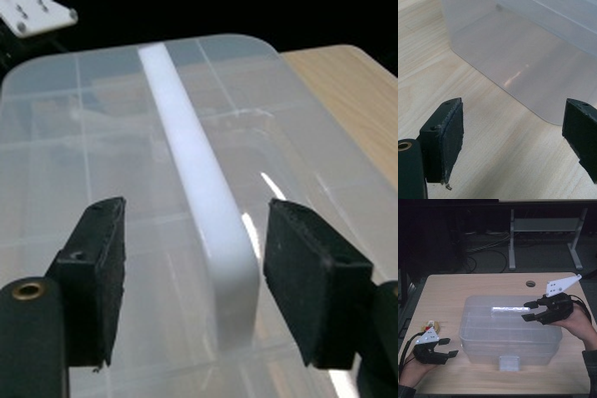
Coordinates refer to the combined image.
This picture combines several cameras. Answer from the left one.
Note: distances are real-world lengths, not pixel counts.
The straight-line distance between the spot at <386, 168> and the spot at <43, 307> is 18.2 inches.
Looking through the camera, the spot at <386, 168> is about 17.9 inches away.
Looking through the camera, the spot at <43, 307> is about 2.4 inches away.
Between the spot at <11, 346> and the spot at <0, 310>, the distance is 0.4 inches.
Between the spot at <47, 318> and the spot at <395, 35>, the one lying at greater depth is the spot at <395, 35>.
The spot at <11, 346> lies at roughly 2.0 inches from the camera.
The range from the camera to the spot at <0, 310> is 2.3 inches.
